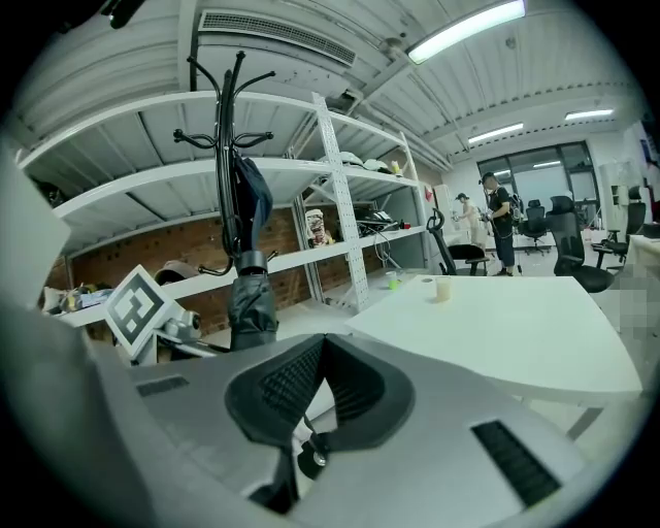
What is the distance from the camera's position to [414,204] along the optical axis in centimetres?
145.1

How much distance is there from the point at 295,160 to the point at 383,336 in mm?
763

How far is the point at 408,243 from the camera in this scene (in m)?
1.611

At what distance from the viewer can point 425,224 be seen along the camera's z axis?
1.336 metres

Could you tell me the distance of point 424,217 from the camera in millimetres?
1324

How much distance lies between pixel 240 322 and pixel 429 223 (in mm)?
1547

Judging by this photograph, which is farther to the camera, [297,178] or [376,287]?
[376,287]

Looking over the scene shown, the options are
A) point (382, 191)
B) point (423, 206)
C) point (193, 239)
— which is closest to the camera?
point (193, 239)

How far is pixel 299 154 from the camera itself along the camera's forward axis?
1177 millimetres

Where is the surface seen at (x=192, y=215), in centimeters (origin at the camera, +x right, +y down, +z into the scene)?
(-90.9, -30.4, 82.4)

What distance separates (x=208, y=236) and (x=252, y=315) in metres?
1.142

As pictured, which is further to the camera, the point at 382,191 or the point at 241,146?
the point at 382,191

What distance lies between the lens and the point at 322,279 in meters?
1.462

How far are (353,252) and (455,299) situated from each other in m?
0.509

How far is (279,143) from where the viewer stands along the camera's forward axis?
99.1 cm

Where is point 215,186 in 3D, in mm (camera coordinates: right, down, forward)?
(-551, -361, 617)

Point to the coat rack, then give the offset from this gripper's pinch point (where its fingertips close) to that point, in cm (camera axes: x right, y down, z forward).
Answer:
(225, 155), offset (-25.5, -32.1, 20.3)

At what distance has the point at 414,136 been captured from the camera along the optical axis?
1987 mm
